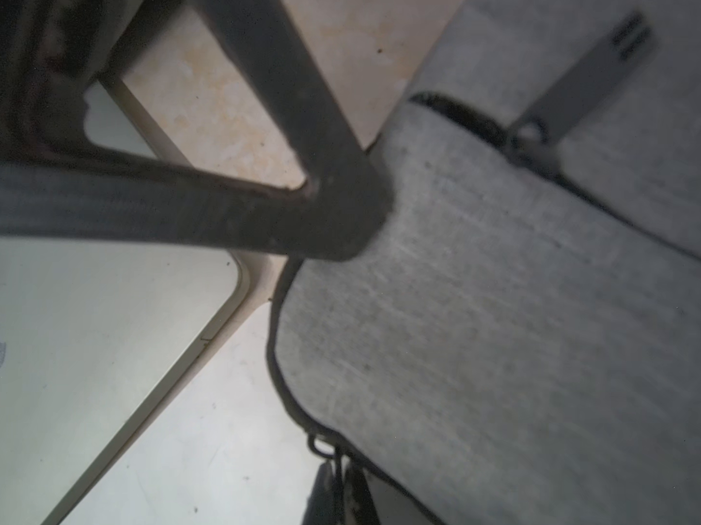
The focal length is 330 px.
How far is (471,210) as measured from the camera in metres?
0.076

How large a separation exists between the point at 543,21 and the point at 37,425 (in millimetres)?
250

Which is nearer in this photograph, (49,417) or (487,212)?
(487,212)

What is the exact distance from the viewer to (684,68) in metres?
0.074

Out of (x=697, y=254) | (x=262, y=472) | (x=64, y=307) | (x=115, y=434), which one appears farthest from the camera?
(x=64, y=307)

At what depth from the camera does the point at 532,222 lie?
0.244 ft

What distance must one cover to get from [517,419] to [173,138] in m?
0.199

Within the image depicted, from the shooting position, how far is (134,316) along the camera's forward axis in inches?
5.88

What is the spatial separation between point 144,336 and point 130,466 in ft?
0.166

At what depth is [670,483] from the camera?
0.067m

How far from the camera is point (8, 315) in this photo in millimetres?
185

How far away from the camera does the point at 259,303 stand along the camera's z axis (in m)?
0.136

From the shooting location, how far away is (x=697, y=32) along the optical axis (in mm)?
75

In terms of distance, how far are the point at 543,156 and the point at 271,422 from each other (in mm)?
113

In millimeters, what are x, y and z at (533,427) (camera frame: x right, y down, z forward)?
(41, 35, 73)

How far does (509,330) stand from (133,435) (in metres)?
0.159

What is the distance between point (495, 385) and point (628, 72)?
71mm

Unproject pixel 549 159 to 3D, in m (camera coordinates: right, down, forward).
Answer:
(0.044, -0.021, 0.075)

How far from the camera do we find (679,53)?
0.244 feet

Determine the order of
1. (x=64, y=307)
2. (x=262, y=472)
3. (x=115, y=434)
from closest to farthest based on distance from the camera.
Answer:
(x=262, y=472), (x=115, y=434), (x=64, y=307)

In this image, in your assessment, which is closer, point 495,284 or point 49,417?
point 495,284

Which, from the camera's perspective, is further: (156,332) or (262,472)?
(156,332)

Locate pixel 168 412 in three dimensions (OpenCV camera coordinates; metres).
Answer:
(-0.077, 0.059, 0.133)
